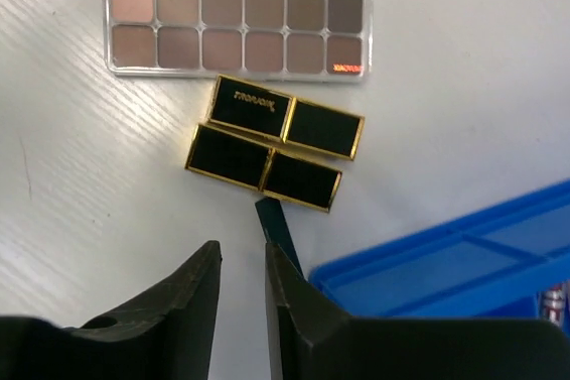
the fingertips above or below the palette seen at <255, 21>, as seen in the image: Below.
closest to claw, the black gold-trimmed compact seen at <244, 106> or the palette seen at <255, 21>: The black gold-trimmed compact.
